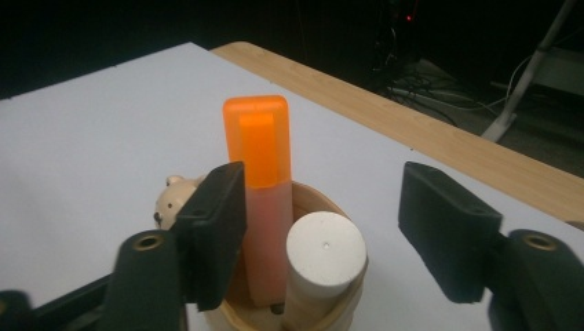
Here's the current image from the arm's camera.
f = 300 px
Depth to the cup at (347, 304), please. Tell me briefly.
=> Maybe 0.105 m.
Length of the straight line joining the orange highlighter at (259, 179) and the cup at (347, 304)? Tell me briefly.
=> About 0.058 m apart.
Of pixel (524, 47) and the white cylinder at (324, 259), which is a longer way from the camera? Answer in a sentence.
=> Pixel (524, 47) is farther.
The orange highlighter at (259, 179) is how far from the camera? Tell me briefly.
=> 0.125 m, roughly.
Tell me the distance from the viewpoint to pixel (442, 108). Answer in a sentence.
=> The camera is 1.593 m from pixel (442, 108).
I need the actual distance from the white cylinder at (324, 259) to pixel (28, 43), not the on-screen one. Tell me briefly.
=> ~0.869 m
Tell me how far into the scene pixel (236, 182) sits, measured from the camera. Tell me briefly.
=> 0.085 m, roughly.
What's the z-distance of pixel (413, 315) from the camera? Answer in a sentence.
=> It's 0.176 m away.
